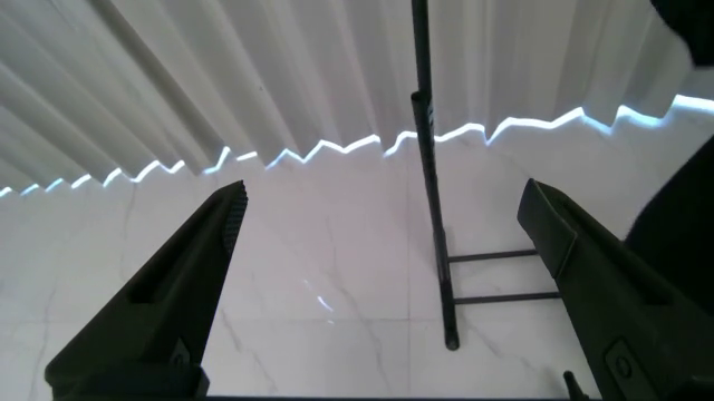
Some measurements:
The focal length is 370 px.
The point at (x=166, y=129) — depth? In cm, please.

It's roughly 149.2 centimeters from the lens.

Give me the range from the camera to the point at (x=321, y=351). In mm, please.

Maybe 1098 millimeters.

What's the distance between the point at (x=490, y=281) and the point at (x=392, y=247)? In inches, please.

About 13.0 inches.

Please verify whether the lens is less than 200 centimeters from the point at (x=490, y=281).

yes

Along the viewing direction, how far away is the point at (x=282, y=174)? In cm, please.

Depth: 154.3 centimeters.

